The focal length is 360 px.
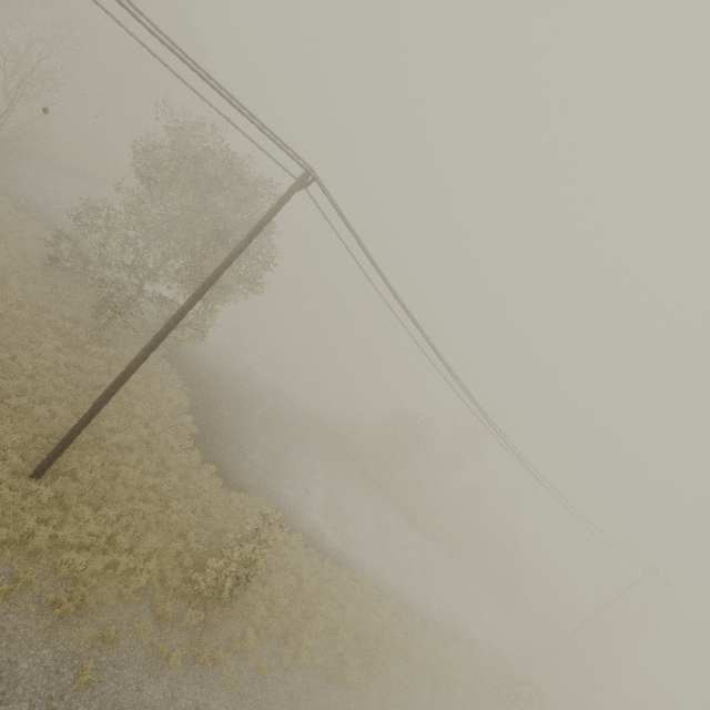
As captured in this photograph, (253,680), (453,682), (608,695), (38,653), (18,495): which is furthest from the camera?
(608,695)

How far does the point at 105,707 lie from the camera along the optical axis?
839 cm

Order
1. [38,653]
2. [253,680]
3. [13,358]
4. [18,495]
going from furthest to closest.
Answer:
[13,358]
[253,680]
[18,495]
[38,653]

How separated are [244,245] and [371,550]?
20.9 metres

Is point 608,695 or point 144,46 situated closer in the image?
point 144,46

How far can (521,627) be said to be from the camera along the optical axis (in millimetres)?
32875

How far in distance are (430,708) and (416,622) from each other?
3.54 meters

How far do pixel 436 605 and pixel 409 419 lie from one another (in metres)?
14.2

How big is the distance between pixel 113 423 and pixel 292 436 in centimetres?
1334

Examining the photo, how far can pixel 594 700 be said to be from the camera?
31469mm

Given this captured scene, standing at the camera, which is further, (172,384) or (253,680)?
(172,384)

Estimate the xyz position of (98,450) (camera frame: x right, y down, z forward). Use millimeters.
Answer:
(-9150, 3419, 12648)

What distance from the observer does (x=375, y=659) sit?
50.1 feet

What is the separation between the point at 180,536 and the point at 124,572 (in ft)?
7.91

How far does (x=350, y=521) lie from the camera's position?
931 inches

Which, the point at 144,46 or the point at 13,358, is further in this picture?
the point at 13,358

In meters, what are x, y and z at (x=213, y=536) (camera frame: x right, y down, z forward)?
(-5.57, 7.14, 13.98)

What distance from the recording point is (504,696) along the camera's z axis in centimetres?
2158
